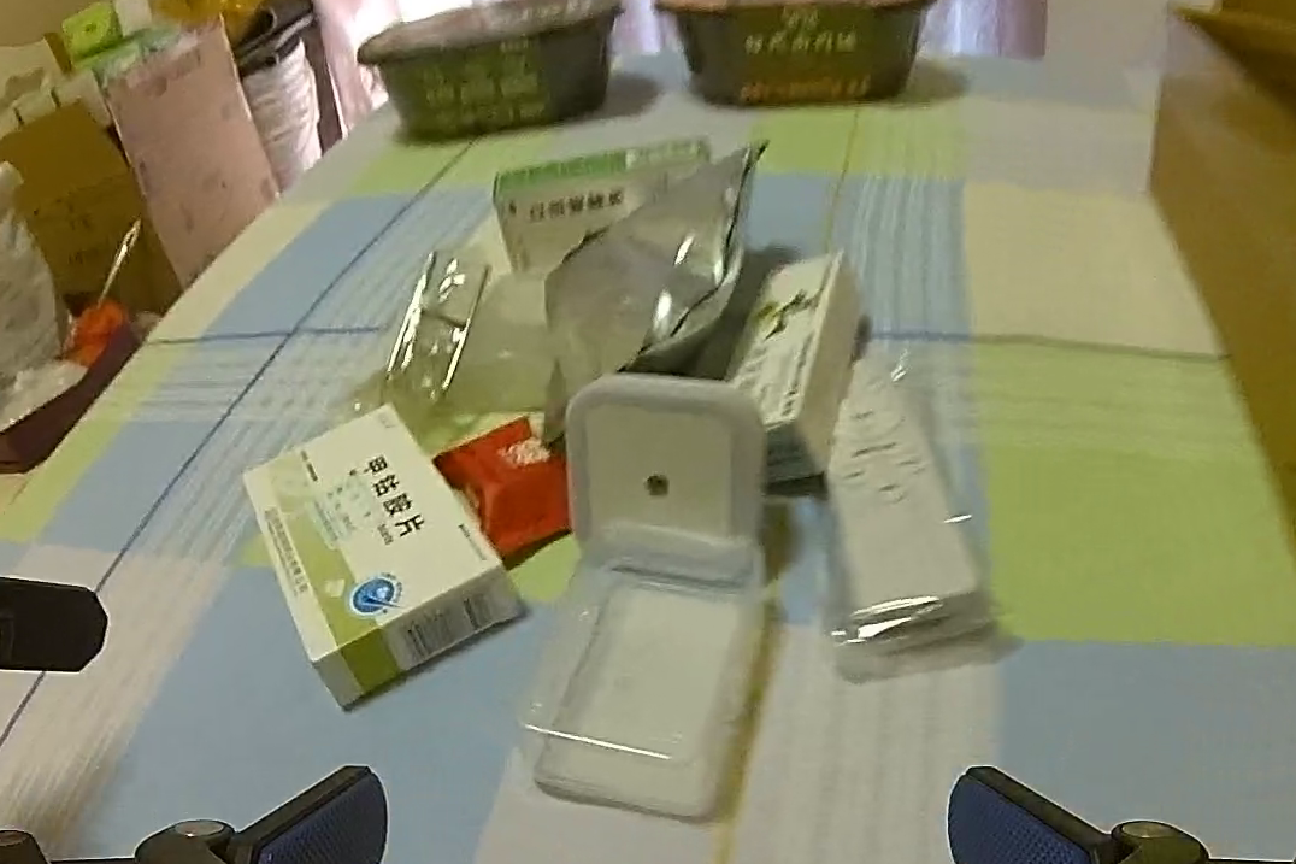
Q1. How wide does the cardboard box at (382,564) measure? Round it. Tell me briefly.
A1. Something like 0.07m.

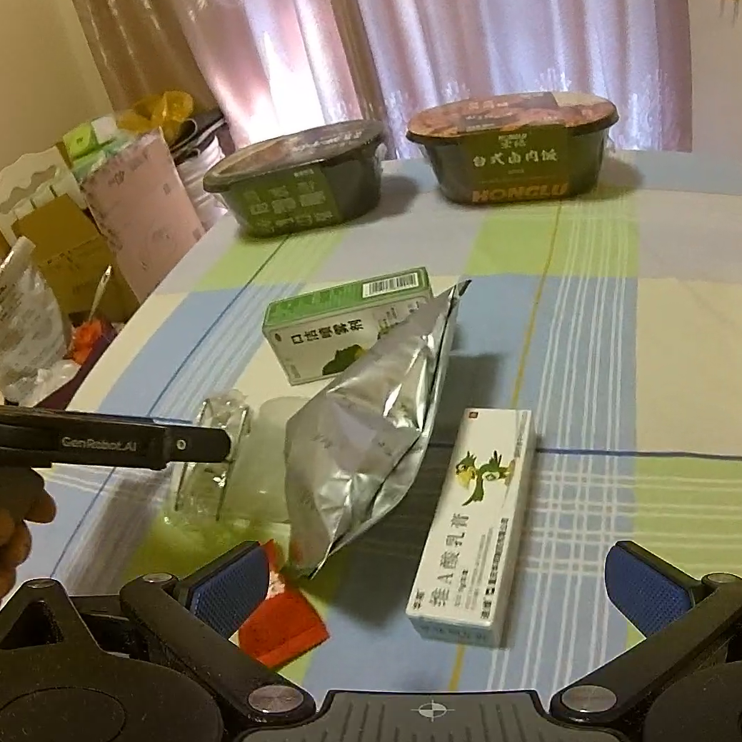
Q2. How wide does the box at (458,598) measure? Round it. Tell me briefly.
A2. Something like 0.04m.

